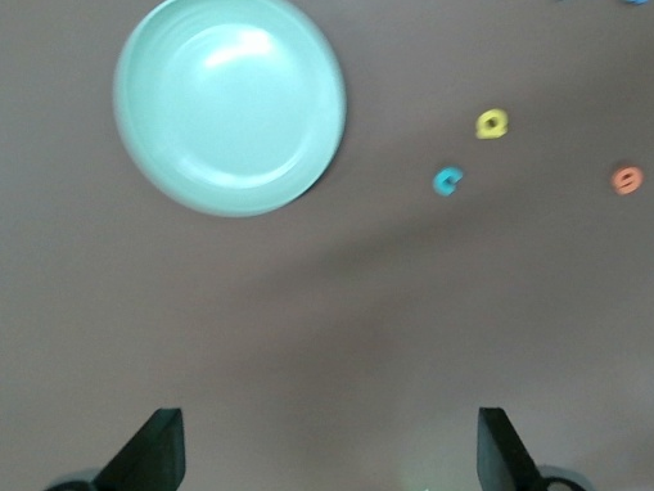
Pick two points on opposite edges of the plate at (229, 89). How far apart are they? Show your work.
Physical size ≈ 20.1 cm
Opposite edges: (114, 99), (344, 99)
Size in pixels = 344 - 114 = 230 px
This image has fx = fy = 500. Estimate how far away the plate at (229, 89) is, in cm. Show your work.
Distance = focal length * physical size / size in pixels = 500 * 20.1 / 230 = 43.7 cm
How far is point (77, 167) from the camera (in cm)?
47.5
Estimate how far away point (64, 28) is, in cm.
43.5
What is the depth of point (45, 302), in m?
0.52
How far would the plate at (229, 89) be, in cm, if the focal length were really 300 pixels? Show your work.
Distance = focal length * physical size / size in pixels = 300 * 20.1 / 230 = 26.2 cm
